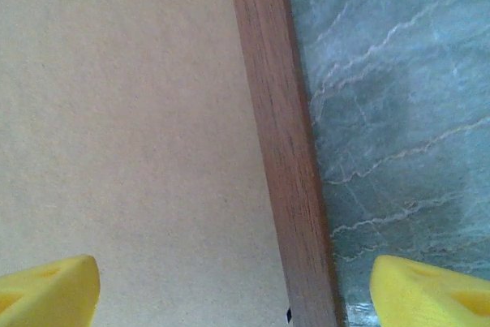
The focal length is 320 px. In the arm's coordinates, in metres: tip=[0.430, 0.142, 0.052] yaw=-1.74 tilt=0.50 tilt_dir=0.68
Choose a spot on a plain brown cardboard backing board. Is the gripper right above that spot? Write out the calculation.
Plain brown cardboard backing board: at (115, 150)
Where the gripper would land: (265, 233)
Offset right in the picture ≈ -0.068 m
Offset up in the picture ≈ 0.029 m
Picture right, in the arm's axes = (cos(yaw), sin(yaw)) = (cos(-1.74), sin(-1.74)) = (-0.168, -0.986)
Picture up, in the arm's axes = (-sin(yaw), cos(yaw)) = (0.986, -0.168)
Move = offset right × picture right + offset up × picture up = -0.068 × (-0.168, -0.986) + 0.029 × (0.986, -0.168) = (0.040, 0.062) m
Target = tip + move = (0.430, 0.142) + (0.040, 0.062) = (0.470, 0.204) m
Length of the move = √(0.040² + 0.062²) = 0.074 m
Lined up (within 0.02 m)? 0.074 ≥ 0.02, so no
